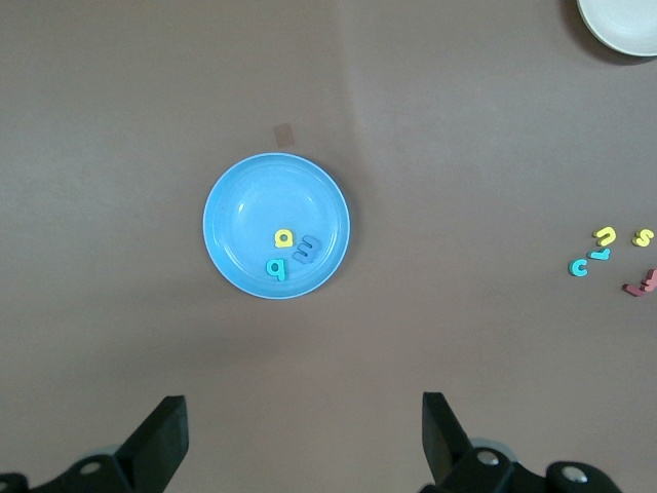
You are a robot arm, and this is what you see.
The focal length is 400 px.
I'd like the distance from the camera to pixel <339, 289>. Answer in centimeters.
Pixel <339, 289> lies at roughly 57.4 centimeters from the camera.
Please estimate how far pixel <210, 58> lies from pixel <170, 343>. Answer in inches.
Pixel <170, 343> lies at a distance from pixel <210, 58> of about 16.0 inches.
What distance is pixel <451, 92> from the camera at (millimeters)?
Pixel <451, 92> is at a depth of 536 millimeters.
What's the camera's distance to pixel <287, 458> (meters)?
From the viewpoint of this photo, pixel <287, 458> is 0.612 meters away.
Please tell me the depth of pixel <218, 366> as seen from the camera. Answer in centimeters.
Along the camera's viewing axis, pixel <218, 366> is 59.0 centimeters out.
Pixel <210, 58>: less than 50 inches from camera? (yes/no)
Yes
